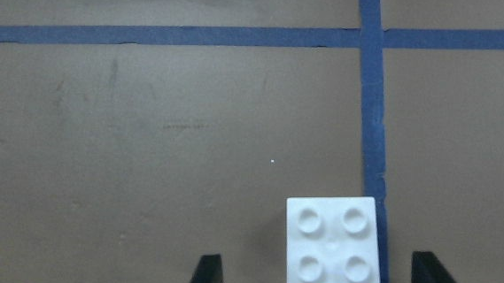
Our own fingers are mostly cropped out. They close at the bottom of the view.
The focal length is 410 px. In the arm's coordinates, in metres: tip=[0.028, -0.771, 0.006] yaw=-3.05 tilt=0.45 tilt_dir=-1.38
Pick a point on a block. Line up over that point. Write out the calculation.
Block: pixel (331, 230)
Going straight down, the gripper lands at: (316, 274)
Gap right in the picture ≈ 0.006 m
Gap up in the picture ≈ 0.014 m
Picture right, in the arm's axes = (cos(yaw), sin(yaw)) = (cos(-3.05), sin(-3.05)) = (-0.996, -0.091)
Picture up, in the arm's axes = (-sin(yaw), cos(yaw)) = (0.091, -0.996)
Move = gap right × picture right + gap up × picture up = 0.006 × (-0.996, -0.091) + 0.014 × (0.091, -0.996) = (-0.005, -0.014) m
Target = tip + move = (0.028, -0.771) + (-0.005, -0.014) = (0.023, -0.785) m
Distance to move = √((-0.005)² + (-0.014)²) = 0.015 m
Lined up before moving (within 0.02 m)? 0.015 < 0.02, so yes
